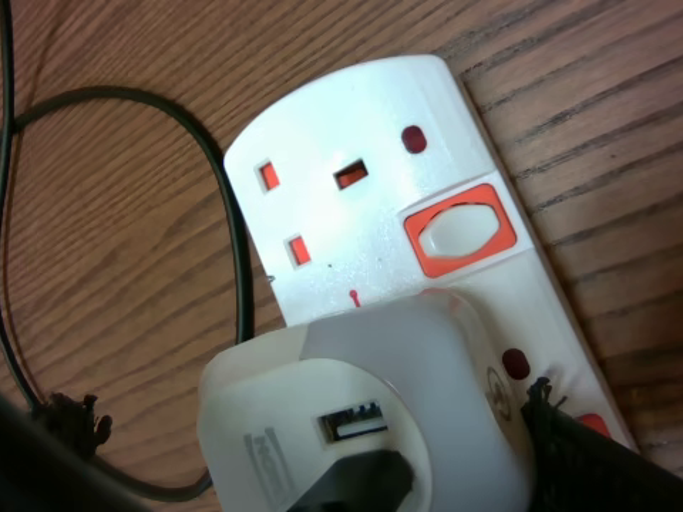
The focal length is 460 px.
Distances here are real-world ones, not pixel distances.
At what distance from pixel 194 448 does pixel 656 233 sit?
0.17 m

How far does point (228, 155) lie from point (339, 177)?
35 mm

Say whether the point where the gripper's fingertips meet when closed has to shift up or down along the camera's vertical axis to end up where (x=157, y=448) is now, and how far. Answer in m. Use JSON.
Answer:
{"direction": "down", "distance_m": 0.049}

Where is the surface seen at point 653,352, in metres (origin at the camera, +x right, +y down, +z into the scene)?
(0.073, 0.023, 0.114)

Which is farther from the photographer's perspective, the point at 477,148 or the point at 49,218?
the point at 49,218

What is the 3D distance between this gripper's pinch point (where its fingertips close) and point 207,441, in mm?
23

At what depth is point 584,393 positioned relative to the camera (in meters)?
0.10

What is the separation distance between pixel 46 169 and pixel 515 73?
20.7 cm

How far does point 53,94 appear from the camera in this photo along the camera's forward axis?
203mm

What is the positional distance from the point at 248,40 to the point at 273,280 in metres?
0.09

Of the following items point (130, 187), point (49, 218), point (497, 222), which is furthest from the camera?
point (49, 218)

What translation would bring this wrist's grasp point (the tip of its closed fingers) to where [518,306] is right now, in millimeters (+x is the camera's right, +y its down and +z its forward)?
(46, -23, 9)

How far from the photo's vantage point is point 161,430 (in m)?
0.19

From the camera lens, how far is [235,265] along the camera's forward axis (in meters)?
0.16

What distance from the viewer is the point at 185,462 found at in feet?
0.61

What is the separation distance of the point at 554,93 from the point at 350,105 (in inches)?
1.98

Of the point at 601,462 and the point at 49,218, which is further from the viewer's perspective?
the point at 49,218

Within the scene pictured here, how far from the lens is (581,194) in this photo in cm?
11.7

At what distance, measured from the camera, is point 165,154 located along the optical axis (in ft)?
0.58

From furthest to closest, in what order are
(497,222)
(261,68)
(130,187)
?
1. (130,187)
2. (261,68)
3. (497,222)

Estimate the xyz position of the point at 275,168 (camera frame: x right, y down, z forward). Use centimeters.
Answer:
(-1.8, -2.4, 12.4)

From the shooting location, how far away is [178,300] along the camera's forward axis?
0.18m

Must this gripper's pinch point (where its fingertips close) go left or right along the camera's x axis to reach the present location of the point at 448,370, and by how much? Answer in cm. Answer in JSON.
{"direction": "right", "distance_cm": 2.5}

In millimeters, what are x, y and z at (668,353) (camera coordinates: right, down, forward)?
(75, 23, 112)

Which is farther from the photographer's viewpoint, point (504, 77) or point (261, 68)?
point (261, 68)

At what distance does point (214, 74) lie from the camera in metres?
0.16

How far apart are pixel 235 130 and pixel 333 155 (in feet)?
0.19
